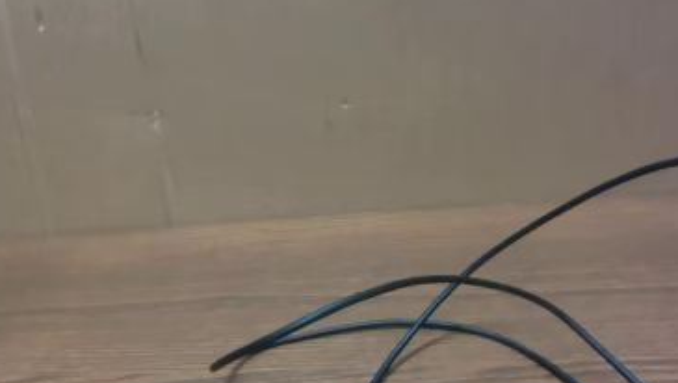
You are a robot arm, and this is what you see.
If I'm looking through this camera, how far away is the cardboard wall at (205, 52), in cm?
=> 58.4 centimeters.
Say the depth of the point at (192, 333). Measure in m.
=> 0.447 meters.
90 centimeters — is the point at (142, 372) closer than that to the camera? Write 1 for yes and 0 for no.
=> 1
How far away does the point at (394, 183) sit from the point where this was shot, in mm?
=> 632 millimeters.
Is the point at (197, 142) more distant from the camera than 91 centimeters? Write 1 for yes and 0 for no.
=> 0
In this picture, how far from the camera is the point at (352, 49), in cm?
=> 58.7 centimeters.
